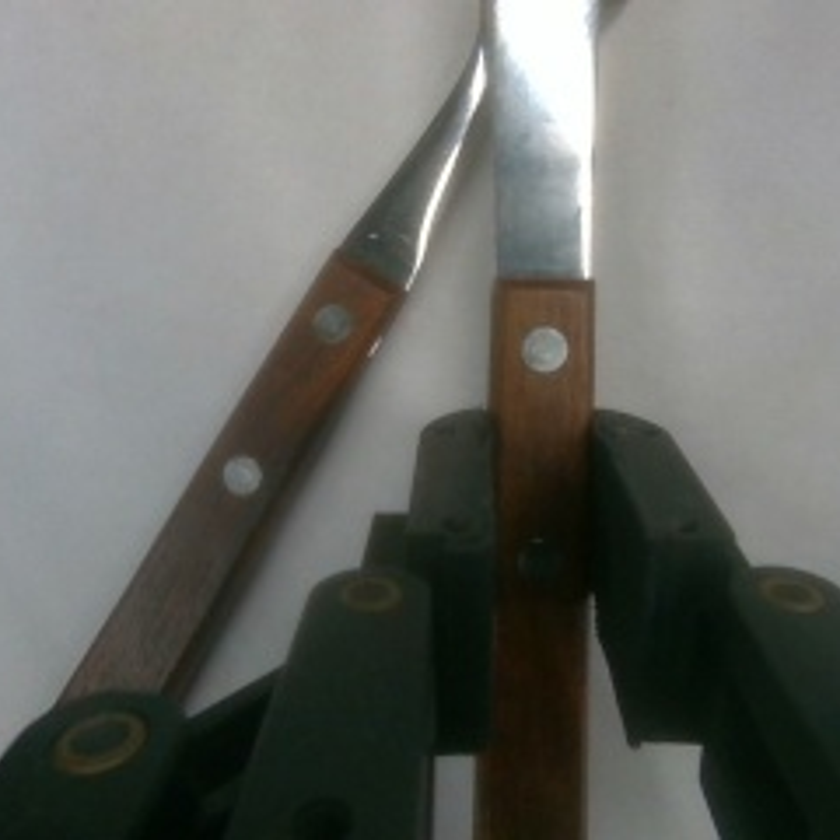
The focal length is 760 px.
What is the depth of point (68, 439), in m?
0.126
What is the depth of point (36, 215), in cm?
12.6
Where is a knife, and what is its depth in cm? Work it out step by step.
Position in the image: (547, 113)
Opposite edges: (494, 419), (589, 420)
Apparent size = sqrt((589 - 494)^2 + (420 - 419)^2) = 95 px
True size: about 1.1 cm
Distance = focal length * true size / apparent size = 760 * 1.1 / 95 = 8.8 cm
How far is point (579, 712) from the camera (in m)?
0.092
